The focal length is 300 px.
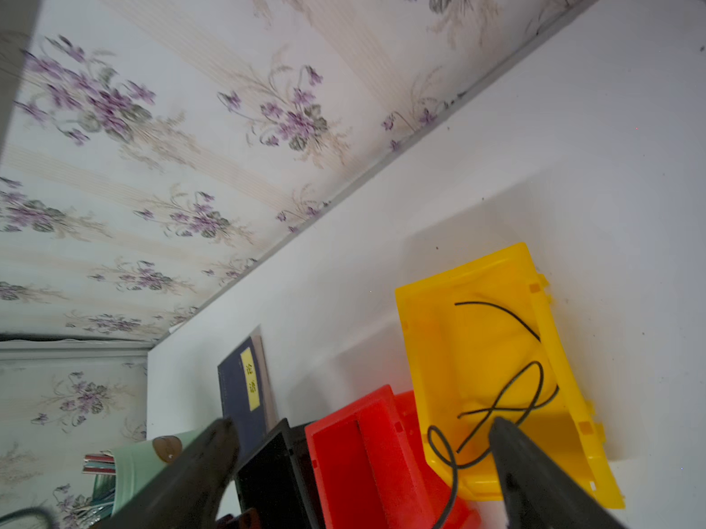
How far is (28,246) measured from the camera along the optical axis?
1.501 feet

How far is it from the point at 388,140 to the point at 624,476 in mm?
410

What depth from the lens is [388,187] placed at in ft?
1.38

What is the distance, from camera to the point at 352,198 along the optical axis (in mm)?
459

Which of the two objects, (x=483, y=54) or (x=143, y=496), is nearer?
(x=143, y=496)

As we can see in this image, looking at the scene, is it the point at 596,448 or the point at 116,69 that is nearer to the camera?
the point at 596,448

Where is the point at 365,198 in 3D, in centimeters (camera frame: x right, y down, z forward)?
(1.9, -9.0, 44.2)

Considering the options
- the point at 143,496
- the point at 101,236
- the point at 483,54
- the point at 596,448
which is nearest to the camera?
the point at 143,496

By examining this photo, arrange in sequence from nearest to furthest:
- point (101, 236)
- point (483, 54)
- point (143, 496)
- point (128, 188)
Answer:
1. point (143, 496)
2. point (483, 54)
3. point (128, 188)
4. point (101, 236)

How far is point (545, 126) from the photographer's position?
313 mm

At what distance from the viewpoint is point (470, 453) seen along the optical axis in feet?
0.92

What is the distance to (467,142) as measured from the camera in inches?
14.24

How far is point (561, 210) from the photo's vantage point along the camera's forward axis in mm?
290

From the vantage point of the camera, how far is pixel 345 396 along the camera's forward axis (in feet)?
1.32

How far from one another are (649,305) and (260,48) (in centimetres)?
41.3

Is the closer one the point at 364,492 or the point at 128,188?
the point at 364,492

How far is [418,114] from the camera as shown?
40.8cm

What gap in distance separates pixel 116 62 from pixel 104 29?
0.088 feet

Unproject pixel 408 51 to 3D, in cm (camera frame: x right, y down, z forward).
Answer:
(6.2, -22.4, 34.0)

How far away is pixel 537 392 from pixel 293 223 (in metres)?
0.42

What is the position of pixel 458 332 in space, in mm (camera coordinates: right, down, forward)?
(114, 68, 323)

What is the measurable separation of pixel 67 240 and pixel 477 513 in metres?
0.64

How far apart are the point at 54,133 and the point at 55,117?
0.02m
